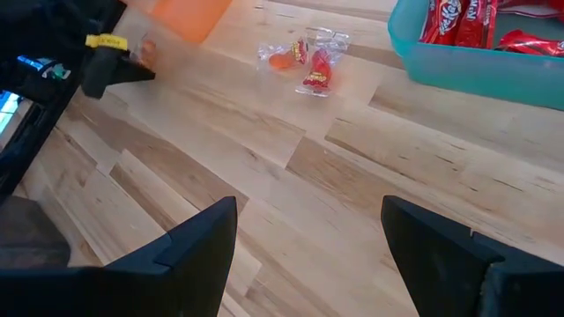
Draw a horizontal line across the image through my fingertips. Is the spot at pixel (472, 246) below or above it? below
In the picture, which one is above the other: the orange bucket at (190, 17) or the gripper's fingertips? the orange bucket at (190, 17)
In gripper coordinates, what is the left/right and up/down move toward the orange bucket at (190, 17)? left 15.4 cm; up 10.5 cm
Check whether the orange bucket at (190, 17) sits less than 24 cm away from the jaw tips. no
